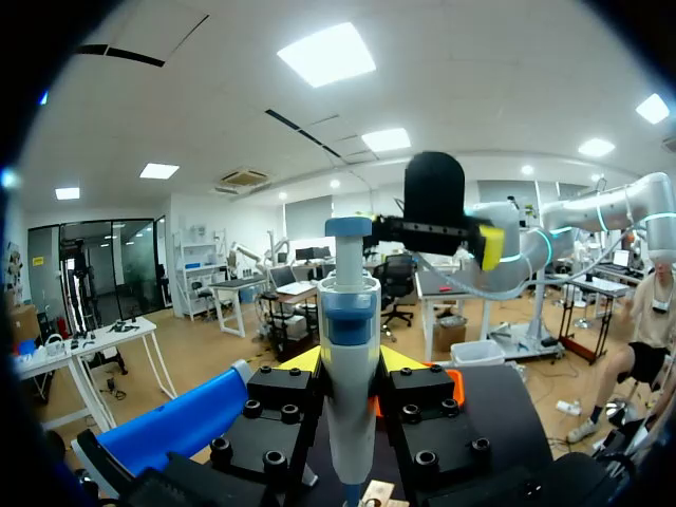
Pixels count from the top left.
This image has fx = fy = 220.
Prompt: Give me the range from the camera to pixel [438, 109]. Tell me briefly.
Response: 6.3ft from the camera.

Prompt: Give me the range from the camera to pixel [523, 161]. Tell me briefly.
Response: I'd estimate 9.1ft.

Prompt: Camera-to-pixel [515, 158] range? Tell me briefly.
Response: 9.1ft from the camera.

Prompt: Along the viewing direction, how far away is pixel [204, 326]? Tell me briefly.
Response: The depth is 10.4ft.

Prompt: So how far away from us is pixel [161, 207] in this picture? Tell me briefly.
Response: Pixel [161, 207] sits about 12.2ft away.

